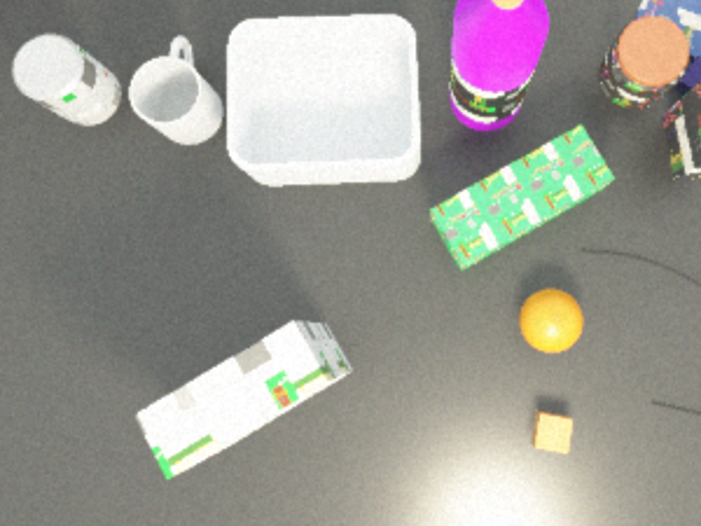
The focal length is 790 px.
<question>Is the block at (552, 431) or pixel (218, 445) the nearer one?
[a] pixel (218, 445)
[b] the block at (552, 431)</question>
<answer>[a]</answer>
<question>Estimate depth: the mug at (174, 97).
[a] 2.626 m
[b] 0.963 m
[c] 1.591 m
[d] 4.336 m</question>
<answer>[b]</answer>
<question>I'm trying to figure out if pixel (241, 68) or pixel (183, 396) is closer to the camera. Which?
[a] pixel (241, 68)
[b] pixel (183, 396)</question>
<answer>[b]</answer>
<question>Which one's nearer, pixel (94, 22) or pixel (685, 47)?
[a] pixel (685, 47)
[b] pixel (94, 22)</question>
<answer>[a]</answer>
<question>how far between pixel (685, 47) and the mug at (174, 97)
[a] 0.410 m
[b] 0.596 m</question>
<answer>[b]</answer>
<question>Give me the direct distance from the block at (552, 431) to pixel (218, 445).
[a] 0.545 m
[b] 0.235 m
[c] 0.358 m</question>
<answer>[c]</answer>
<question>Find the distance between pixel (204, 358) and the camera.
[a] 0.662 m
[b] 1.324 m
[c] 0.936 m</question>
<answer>[c]</answer>
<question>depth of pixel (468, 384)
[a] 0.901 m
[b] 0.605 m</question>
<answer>[a]</answer>
